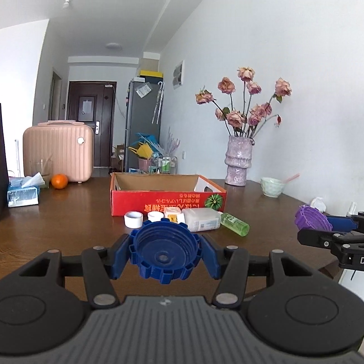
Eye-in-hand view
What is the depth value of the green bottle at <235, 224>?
Relative to the camera, the green bottle at <235, 224> sits at a depth of 495 mm.
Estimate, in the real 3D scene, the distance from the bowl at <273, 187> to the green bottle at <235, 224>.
The segment joining the bowl at <273, 187> and the green bottle at <235, 224> has a length of 438 mm.
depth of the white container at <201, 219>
In camera coordinates, the white container at <201, 219> has a depth of 482 mm.
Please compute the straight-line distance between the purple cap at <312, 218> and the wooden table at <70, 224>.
As the crow flies, the purple cap at <312, 218> to the wooden table at <70, 224> is 482 mm.
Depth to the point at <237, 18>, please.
The distance from the camera to the point at <237, 18> comes out to 1183 mm.
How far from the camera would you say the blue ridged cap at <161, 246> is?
From the viewpoint of this photo, the blue ridged cap at <161, 246> is 142 mm away.
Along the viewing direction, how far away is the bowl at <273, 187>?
The bowl at <273, 187> sits 838 mm from the camera.
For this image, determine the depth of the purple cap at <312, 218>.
The estimated depth of the purple cap at <312, 218> from the camera is 213 mm.
